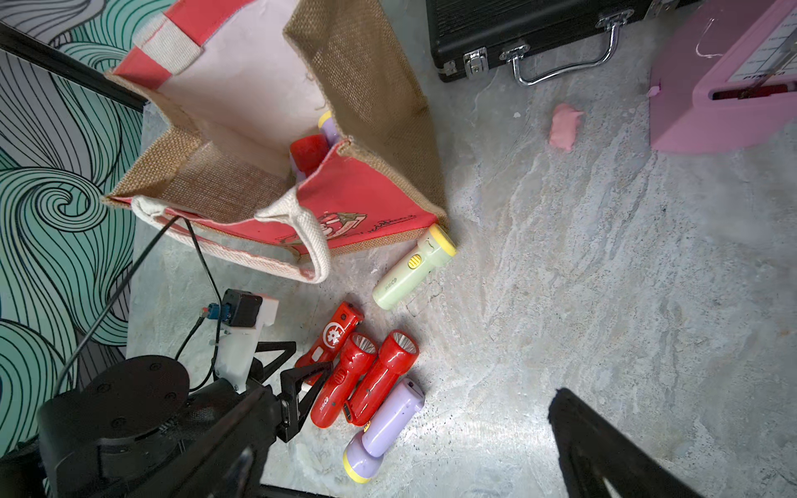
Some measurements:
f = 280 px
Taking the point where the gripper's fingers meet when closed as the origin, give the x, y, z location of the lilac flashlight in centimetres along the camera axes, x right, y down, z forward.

(-4.0, 17.1, 24.4)

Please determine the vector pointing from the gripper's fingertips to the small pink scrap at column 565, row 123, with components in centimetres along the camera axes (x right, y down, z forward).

(18.2, -18.0, 22.2)

